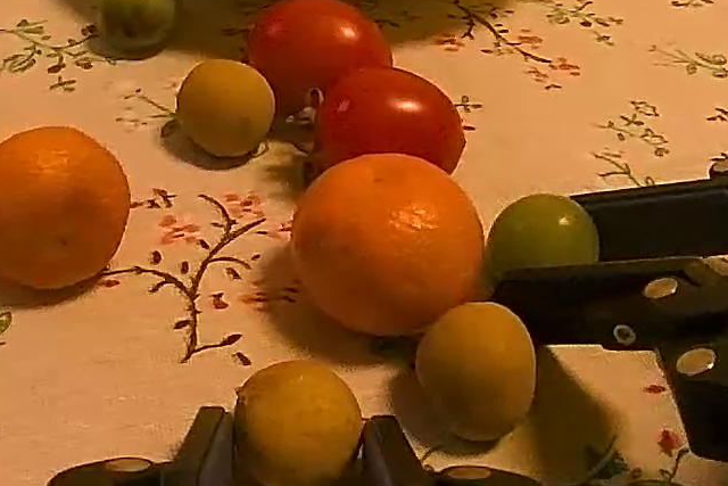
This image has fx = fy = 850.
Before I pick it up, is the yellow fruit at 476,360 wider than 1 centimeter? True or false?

true

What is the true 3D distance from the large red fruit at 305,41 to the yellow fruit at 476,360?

I'd say 10.5 centimeters.

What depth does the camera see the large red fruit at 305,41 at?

22.8 centimeters, roughly.

